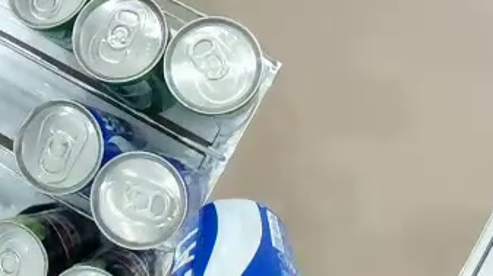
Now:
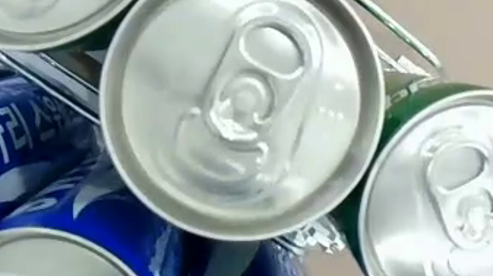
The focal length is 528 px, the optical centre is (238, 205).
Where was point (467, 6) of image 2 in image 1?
[301, 18]
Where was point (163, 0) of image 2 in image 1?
[87, 8]
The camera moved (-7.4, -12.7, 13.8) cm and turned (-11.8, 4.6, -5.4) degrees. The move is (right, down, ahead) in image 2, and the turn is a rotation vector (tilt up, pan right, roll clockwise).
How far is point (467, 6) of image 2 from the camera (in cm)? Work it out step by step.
Match in image 1: (301, 18)
Lens distortion: too large to triangulate
Depth by eye: about 22.6 cm
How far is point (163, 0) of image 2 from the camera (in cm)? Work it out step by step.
Match in image 1: (87, 8)
Lens distortion: too large to triangulate
Depth by eye: about 8.8 cm
